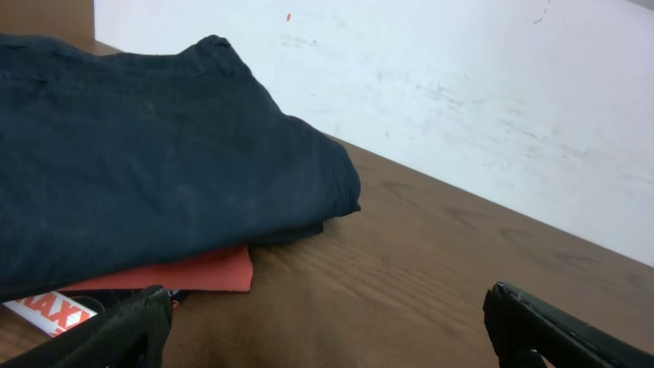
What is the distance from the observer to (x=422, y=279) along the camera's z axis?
38.1 centimetres

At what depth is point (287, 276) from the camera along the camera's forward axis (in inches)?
12.60

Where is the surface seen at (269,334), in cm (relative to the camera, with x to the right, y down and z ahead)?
(-4.8, 12.0, 26.5)

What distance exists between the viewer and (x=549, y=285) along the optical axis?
1.509 ft

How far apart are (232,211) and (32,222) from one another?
0.335 feet

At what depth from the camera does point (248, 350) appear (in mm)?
249

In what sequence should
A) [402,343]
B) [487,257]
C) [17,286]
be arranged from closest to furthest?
[17,286], [402,343], [487,257]

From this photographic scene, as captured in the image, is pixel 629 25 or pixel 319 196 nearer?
pixel 319 196

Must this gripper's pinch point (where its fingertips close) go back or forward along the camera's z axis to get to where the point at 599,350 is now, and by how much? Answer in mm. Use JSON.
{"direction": "back", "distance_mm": 33}

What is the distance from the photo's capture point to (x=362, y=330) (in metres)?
0.30

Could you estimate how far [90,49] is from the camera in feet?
1.92

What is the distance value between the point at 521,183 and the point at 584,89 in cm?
17.7

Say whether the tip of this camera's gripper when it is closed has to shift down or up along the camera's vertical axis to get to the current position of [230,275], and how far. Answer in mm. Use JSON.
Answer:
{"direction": "down", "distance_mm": 38}

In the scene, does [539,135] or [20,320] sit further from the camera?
[539,135]

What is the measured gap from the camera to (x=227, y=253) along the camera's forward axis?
0.27m

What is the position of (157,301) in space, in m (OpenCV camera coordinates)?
(-0.046, 0.031, 0.088)

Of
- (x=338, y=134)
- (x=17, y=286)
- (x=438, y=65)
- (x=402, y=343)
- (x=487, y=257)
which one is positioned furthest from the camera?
(x=338, y=134)

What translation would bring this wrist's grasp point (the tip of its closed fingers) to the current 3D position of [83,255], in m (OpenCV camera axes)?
(-0.126, 0.003, 0.075)

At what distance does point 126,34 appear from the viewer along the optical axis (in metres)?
0.61

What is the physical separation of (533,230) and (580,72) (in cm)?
26.9

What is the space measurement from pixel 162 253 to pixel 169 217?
0.069 feet

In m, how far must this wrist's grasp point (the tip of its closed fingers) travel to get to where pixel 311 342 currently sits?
0.20

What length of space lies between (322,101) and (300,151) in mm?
351

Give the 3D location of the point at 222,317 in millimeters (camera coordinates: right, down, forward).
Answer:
(-85, 106, 264)

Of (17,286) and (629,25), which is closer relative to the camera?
(17,286)

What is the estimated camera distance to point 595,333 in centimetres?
6.7

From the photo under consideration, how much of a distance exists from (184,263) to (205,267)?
0.02m
